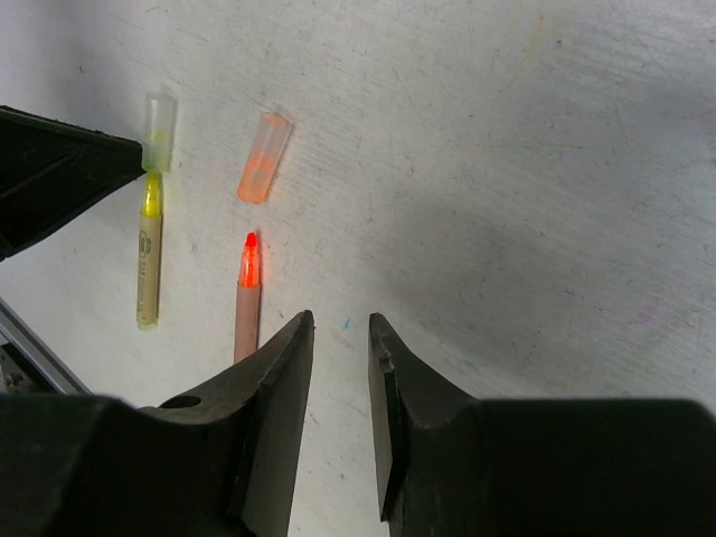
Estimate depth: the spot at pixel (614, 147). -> 0.122 m
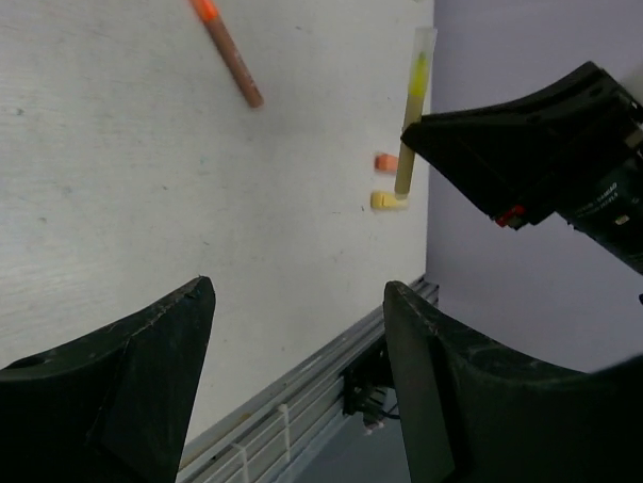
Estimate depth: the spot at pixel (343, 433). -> 0.572 m
